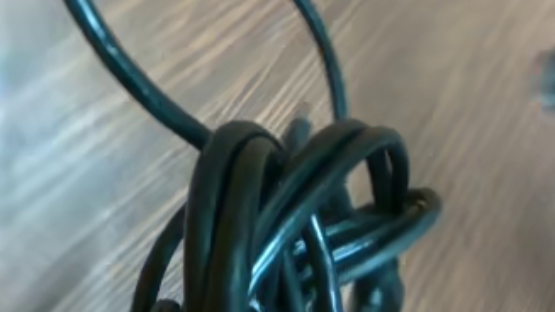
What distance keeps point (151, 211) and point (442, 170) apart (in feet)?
0.614

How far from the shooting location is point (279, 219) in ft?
0.357

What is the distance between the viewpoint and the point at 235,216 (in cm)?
9.1

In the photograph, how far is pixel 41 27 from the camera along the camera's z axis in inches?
9.51

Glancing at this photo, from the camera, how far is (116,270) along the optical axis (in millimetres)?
243

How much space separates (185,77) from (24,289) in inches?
4.89

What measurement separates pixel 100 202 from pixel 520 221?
0.901ft

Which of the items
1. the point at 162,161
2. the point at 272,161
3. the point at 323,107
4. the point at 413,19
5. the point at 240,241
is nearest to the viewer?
the point at 240,241

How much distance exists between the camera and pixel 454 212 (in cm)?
35.2

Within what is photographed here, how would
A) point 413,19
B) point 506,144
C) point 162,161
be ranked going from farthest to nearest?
point 506,144 → point 413,19 → point 162,161

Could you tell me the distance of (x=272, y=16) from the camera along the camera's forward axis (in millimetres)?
307

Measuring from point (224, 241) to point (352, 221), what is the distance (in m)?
0.058

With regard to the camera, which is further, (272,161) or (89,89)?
(89,89)

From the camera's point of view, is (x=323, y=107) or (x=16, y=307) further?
(x=323, y=107)

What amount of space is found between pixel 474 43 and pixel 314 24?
129mm

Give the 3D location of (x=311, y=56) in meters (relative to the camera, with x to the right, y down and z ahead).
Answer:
(0.018, -0.057, 0.316)

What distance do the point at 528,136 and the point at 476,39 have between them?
0.077 meters

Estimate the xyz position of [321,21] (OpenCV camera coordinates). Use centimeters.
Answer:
(2.5, -7.9, 32.3)

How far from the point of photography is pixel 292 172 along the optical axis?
11.3cm

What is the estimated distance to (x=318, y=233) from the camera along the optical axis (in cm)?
12.5

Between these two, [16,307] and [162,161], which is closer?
[16,307]

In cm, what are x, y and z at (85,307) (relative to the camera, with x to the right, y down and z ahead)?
(-8.4, 6.6, 23.5)

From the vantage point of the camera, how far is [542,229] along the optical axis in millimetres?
391
